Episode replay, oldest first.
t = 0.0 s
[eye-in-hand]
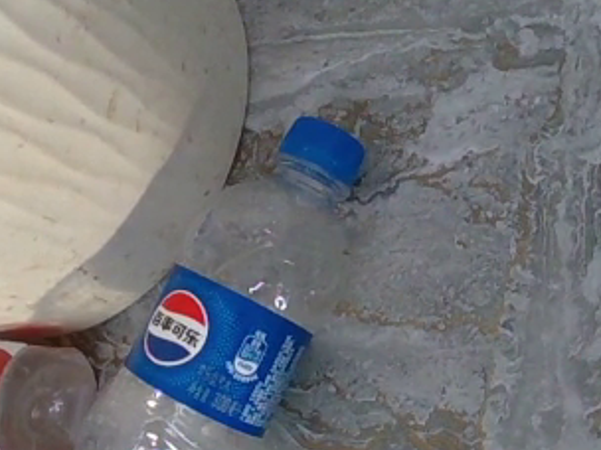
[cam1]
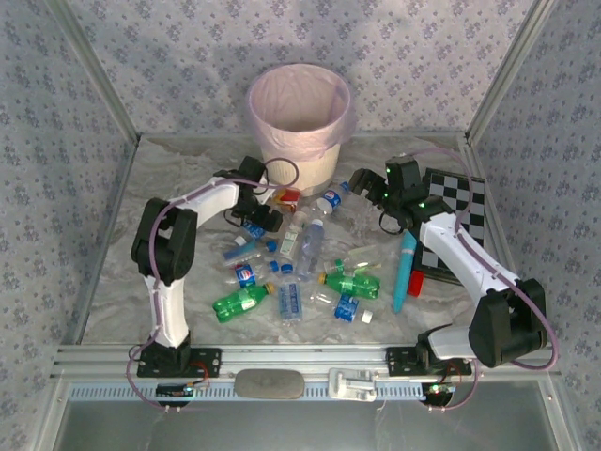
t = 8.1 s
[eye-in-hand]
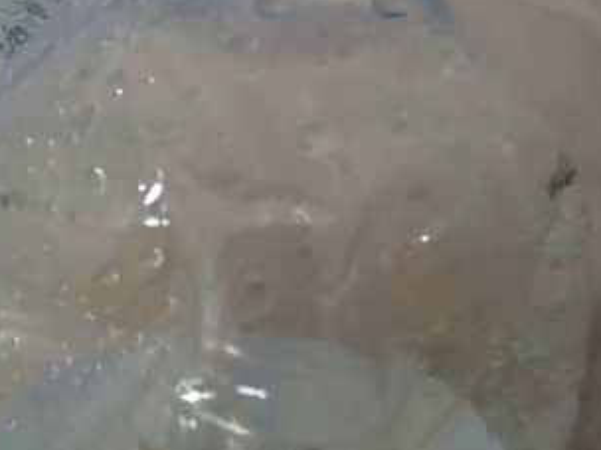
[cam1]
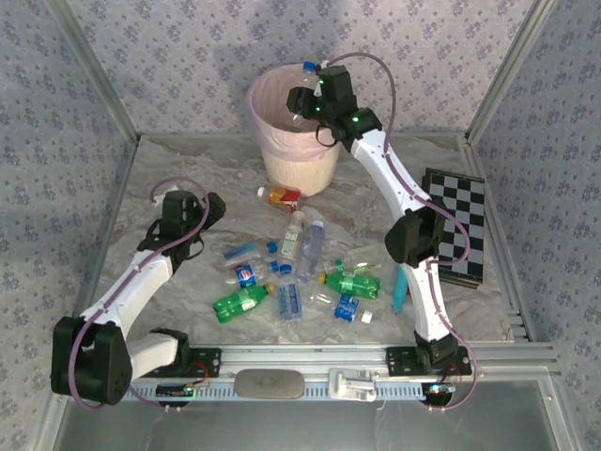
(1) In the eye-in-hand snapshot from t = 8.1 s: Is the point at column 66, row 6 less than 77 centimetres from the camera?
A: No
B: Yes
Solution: B
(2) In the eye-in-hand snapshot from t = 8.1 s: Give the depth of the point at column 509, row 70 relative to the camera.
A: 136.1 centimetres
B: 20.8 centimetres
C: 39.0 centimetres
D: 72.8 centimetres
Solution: B
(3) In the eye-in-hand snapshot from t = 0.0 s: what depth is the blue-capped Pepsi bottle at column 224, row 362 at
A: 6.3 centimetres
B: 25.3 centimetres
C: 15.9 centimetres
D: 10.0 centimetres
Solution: B
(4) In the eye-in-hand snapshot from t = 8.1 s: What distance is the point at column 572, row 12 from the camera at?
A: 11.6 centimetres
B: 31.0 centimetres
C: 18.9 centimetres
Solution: C
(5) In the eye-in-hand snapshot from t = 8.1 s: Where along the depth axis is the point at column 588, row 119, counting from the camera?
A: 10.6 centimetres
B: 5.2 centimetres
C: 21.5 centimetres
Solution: C
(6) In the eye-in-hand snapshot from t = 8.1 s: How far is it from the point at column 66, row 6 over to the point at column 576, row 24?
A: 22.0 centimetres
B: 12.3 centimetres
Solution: A
